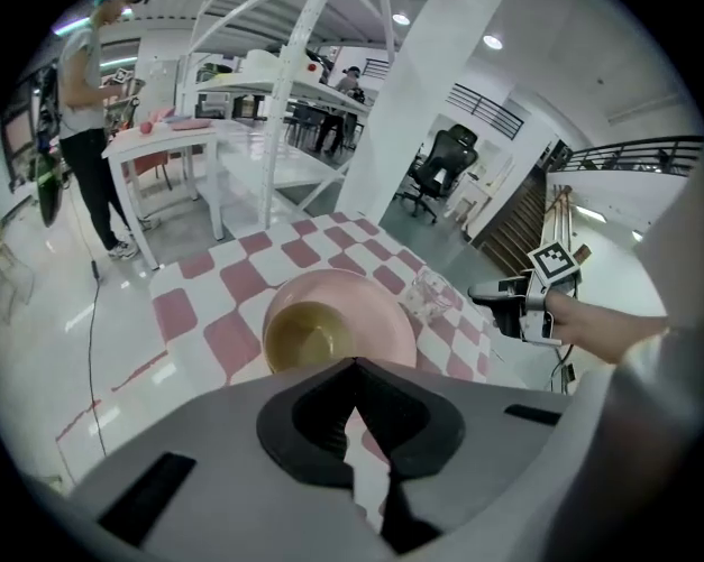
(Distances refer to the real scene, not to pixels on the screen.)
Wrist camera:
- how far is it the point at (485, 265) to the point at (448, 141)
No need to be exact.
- 5 feet
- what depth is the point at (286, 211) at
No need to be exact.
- 4 feet
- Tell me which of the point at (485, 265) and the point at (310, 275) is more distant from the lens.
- The point at (485, 265)
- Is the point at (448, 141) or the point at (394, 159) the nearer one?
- The point at (394, 159)
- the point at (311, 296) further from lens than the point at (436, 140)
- No
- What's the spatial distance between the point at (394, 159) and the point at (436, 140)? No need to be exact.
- 4 feet
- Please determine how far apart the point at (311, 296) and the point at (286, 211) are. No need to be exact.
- 4 feet
